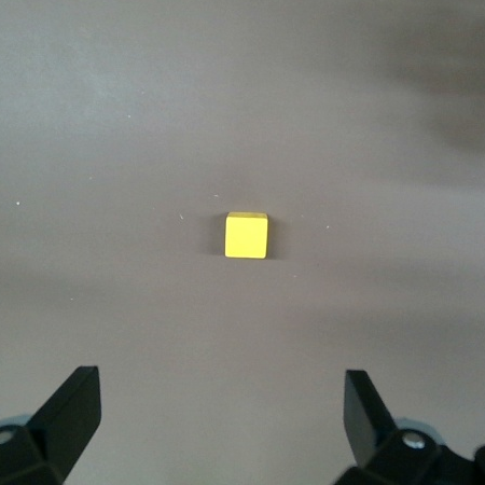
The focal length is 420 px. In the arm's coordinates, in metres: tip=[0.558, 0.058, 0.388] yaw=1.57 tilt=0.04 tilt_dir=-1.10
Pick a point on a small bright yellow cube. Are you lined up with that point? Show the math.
Small bright yellow cube: pixel (247, 226)
Where the gripper would land: (252, 239)
Error right in the picture: about -0.006 m
Error up in the picture: about 0.016 m
Picture right, in the arm's axes = (cos(yaw), sin(yaw)) = (cos(1.57), sin(1.57)) = (0.001, 1.000)
Picture up, in the arm's axes = (-sin(yaw), cos(yaw)) = (-1.000, 0.001)
Move = error right * picture right + error up * picture up = -0.006 * (0.001, 1.000) + 0.016 * (-1.000, 0.001) = (-0.016, -0.006) m
Target = tip + move = (0.558, 0.058) + (-0.016, -0.006) = (0.542, 0.052) m
Length of the move = sqrt((-0.016)^2 + (-0.006)^2) = 0.017 m
Lined up (within 0.02 m)? 0.017 < 0.02, so yes
